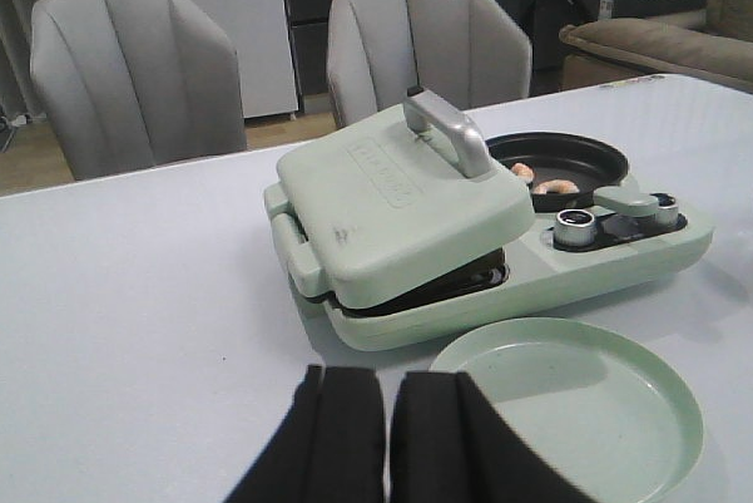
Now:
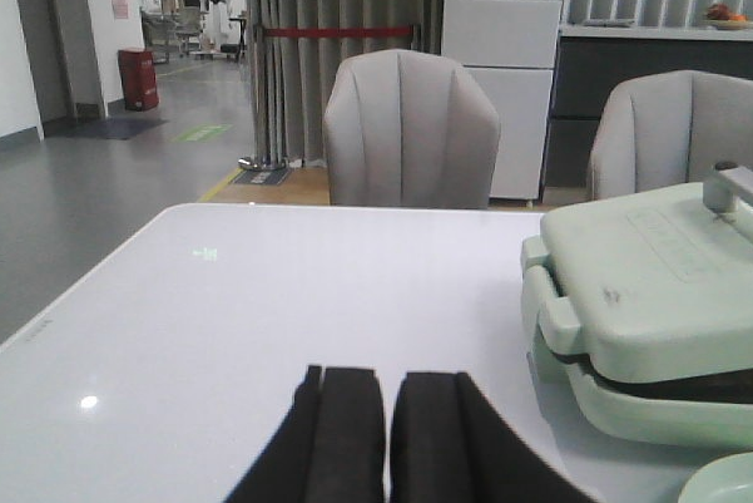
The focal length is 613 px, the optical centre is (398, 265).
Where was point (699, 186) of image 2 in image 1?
[401, 109]
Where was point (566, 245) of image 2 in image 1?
[301, 189]
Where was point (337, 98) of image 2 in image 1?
[40, 48]
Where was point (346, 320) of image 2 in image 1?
[107, 310]
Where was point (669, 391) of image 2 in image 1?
[400, 304]
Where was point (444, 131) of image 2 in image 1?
[176, 63]
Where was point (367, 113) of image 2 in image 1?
[82, 58]
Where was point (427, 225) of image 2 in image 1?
[176, 182]
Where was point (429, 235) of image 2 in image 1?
[179, 193]
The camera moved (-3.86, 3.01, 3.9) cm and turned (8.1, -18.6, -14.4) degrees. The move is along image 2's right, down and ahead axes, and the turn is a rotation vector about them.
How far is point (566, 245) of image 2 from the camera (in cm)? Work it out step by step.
Same point in image 1: (301, 189)
Lens distortion: small
Corrected for the turn = (301, 189) rotated by (-8.1, 18.6, 14.4) degrees = (511, 279)
Parallax in x = 511 - 566 = -55 px
Pixels from centre = 511 - 398 = 113 px
Depth = (focal length * move right - pixels from centre * move ahead) / parallax = (613 * (-3.86) - 113 * 3.9) / (-55) = (-2366.18 - 440.7) / (-55) = -2806.88 / (-55) = 51.0 cm
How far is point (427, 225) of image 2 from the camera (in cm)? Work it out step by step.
Same point in image 1: (176, 182)
Lens distortion: small
Corrected for the turn = (176, 182) rotated by (-8.1, 18.6, 14.4) degrees = (399, 246)
Parallax in x = 399 - 427 = -28 px
Pixels from centre = 399 - 398 = 1 px
Depth = (focal length * move right - pixels from centre * move ahead) / parallax = (613 * (-3.86) - 1 * 3.9) / (-28) = (-2366.18 - 3.9) / (-28) = -2370.08 / (-28) = 84.6 cm
